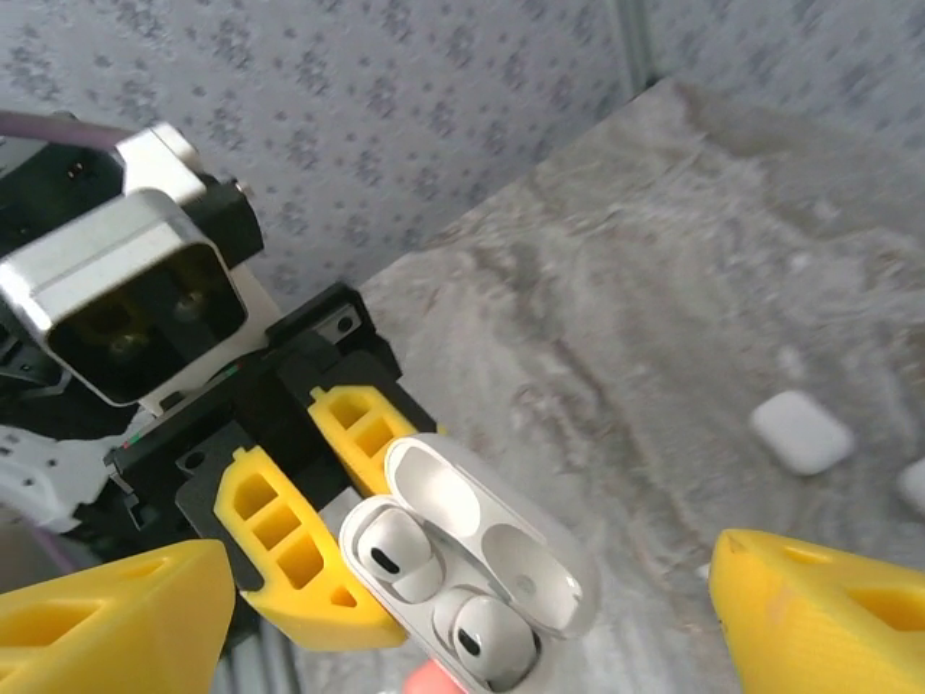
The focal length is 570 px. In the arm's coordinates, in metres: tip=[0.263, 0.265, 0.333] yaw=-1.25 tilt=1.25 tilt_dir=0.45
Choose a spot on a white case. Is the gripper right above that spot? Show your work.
White case: pixel (525, 560)
Going straight down, the gripper lands at: (536, 633)
Offset right in the picture ≈ 0.000 m
Offset up in the picture ≈ 0.014 m
Picture right, in the arm's axes = (cos(yaw), sin(yaw)) = (cos(-1.25), sin(-1.25)) = (0.315, -0.949)
Picture up, in the arm's axes = (-sin(yaw), cos(yaw)) = (0.949, 0.315)
Move = offset right × picture right + offset up × picture up = 0.000 × (0.315, -0.949) + 0.014 × (0.949, 0.315) = (0.013, 0.004) m
Target = tip + move = (0.263, 0.265) + (0.013, 0.004) = (0.276, 0.269) m
Distance to move = √(0.013² + 0.004²) = 0.014 m
Lined up (within 0.02 m)? 0.014 < 0.02, so yes
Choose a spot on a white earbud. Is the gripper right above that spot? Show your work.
White earbud: pixel (393, 548)
Going straight down, the gripper lands at: (536, 633)
Offset right in the picture ≈ -0.029 m
Offset up in the picture ≈ 0.018 m
Picture right, in the arm's axes = (cos(yaw), sin(yaw)) = (cos(-1.25), sin(-1.25)) = (0.315, -0.949)
Picture up, in the arm's axes = (-sin(yaw), cos(yaw)) = (0.949, 0.315)
Move = offset right × picture right + offset up × picture up = -0.029 × (0.315, -0.949) + 0.018 × (0.949, 0.315) = (0.008, 0.033) m
Target = tip + move = (0.263, 0.265) + (0.008, 0.033) = (0.271, 0.298) m
Distance to move = √(0.008² + 0.033²) = 0.034 m
Lined up (within 0.02 m)? 0.034 ≥ 0.02, so no
